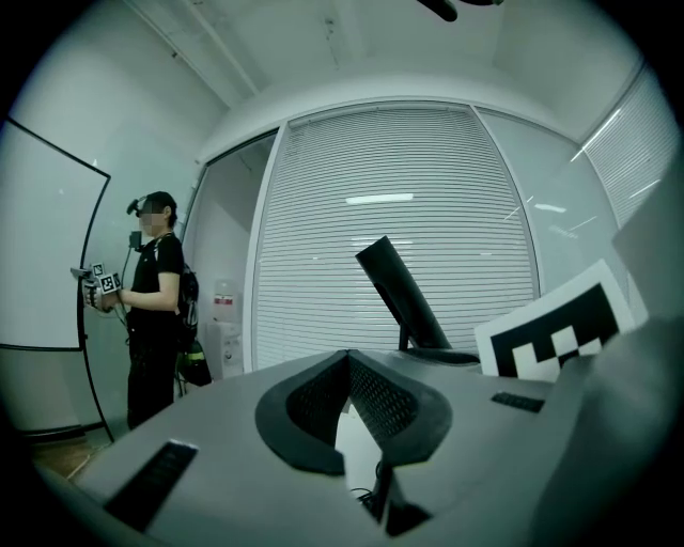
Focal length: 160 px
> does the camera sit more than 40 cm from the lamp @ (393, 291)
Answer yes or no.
no
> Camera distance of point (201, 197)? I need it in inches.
I'd say 40.8 in.
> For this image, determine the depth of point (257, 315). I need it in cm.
Close to 67.0 cm.
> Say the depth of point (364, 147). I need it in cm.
It's 70.4 cm away.
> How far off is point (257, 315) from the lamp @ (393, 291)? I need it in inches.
Just about 27.2 in.
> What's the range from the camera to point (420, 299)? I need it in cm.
The depth is 18.2 cm.
